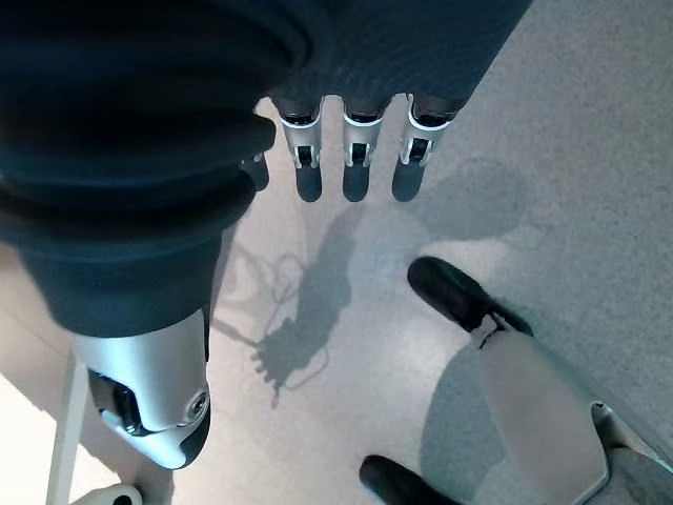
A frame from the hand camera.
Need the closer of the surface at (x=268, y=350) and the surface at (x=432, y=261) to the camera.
The surface at (x=432, y=261).
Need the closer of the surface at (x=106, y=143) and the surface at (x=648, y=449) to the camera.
The surface at (x=106, y=143).
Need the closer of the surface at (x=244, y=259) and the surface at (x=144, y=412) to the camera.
The surface at (x=144, y=412).
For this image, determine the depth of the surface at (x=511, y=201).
493mm.
